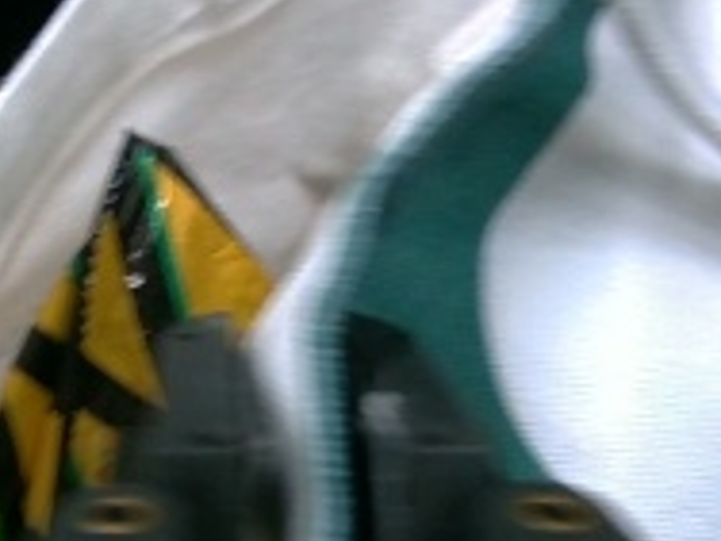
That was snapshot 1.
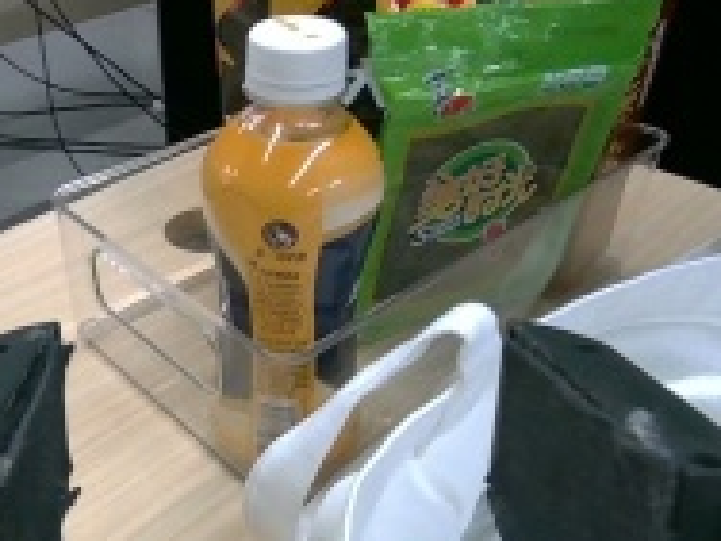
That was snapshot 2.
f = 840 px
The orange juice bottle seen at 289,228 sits 25.6 cm from the camera.
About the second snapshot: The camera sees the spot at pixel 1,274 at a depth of 43.0 cm.
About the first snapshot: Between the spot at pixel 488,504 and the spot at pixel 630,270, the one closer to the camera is the spot at pixel 488,504.
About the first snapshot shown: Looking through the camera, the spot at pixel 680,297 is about 14.1 cm away.
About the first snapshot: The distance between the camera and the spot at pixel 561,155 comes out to 14.8 cm.
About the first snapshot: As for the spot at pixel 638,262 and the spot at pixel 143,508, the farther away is the spot at pixel 638,262.
